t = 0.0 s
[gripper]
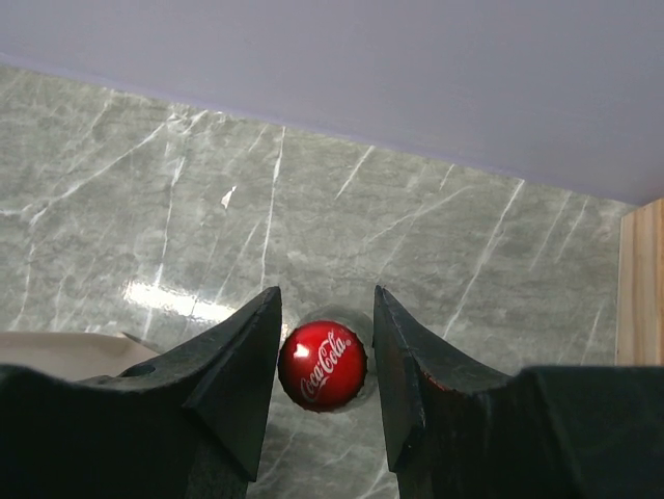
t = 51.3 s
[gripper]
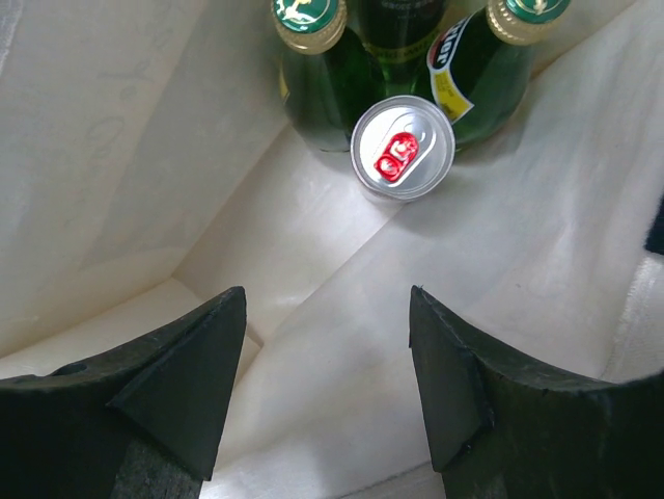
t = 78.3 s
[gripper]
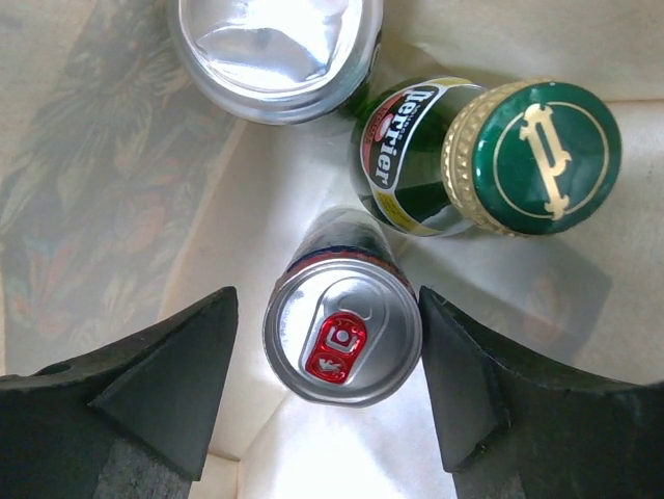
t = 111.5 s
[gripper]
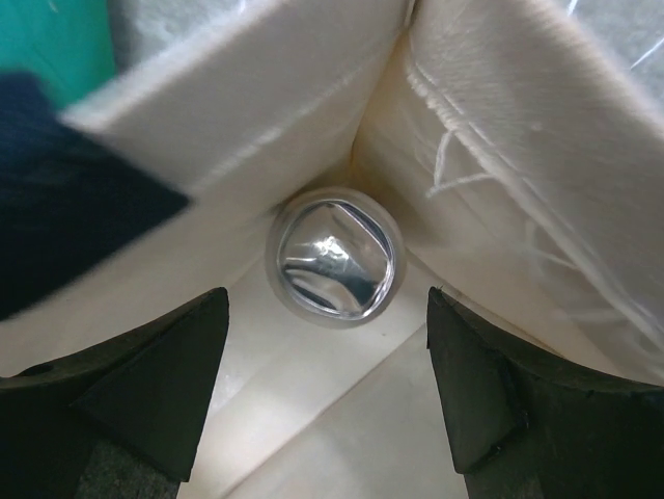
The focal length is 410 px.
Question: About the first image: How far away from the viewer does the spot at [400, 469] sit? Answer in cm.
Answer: 8.0 centimeters

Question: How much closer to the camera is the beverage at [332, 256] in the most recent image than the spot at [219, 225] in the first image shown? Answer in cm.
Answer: 23.7 centimeters

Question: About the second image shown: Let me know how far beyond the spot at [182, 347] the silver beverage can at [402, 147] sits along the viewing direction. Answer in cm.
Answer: 11.2 centimeters

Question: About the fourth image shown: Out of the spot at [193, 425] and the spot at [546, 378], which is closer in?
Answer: the spot at [546, 378]

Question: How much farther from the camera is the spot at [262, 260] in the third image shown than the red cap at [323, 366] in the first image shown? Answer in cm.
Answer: 14.1 centimeters

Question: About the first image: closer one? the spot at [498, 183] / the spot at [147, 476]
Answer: the spot at [147, 476]

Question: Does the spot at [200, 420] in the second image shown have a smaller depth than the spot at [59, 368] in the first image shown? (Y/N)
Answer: Y

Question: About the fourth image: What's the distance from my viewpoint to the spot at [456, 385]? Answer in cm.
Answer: 10.9 centimeters

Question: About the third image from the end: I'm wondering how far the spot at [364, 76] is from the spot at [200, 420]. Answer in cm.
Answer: 18.1 centimeters

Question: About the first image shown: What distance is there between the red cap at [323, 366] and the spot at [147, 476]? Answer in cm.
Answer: 6.8 centimeters

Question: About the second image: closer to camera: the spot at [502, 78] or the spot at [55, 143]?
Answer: the spot at [55, 143]

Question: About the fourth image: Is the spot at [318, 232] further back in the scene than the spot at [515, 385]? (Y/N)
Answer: Y

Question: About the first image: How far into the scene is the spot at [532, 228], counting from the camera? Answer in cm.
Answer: 38.3 centimeters

